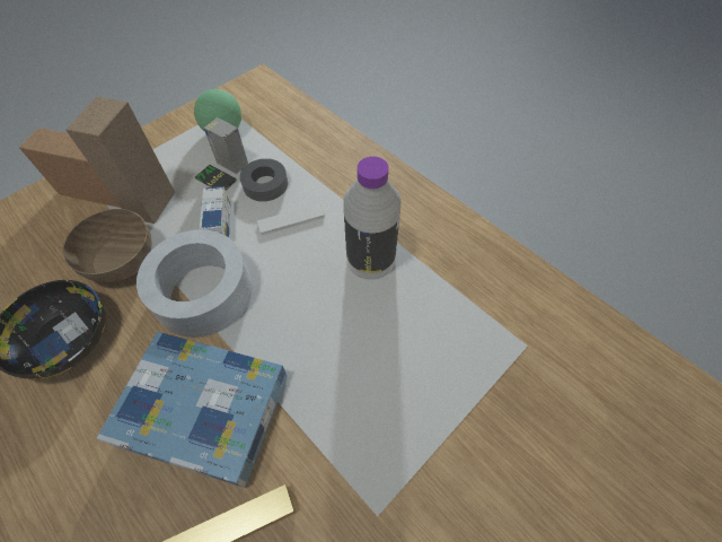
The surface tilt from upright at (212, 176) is 90 degrees.
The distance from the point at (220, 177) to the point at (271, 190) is 3 inches.
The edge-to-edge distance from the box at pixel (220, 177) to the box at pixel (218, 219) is 1 inch.
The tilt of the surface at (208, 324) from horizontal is 90 degrees.
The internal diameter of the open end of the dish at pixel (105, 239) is 4 inches.
